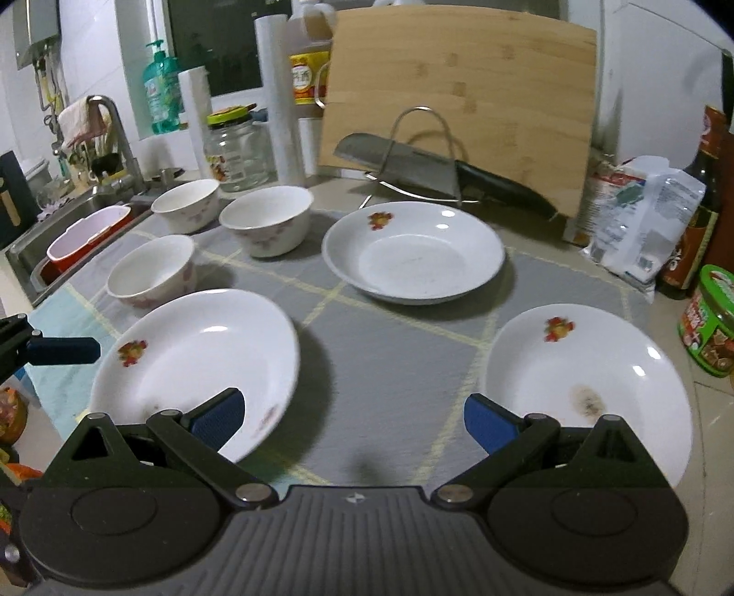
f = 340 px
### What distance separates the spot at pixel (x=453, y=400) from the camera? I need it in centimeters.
23.0 centimeters

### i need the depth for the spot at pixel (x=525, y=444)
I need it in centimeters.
7.1 centimeters

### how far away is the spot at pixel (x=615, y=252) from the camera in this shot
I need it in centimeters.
30.4 centimeters

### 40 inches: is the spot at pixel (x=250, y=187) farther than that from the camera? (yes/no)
No

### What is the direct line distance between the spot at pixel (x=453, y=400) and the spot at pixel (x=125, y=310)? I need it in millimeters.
353 millimeters

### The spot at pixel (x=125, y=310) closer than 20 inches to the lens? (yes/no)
Yes

